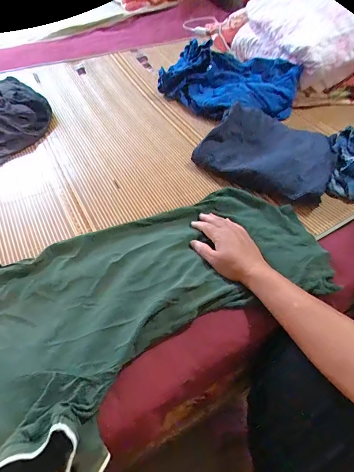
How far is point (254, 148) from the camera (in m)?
0.679
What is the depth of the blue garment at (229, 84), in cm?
92.2
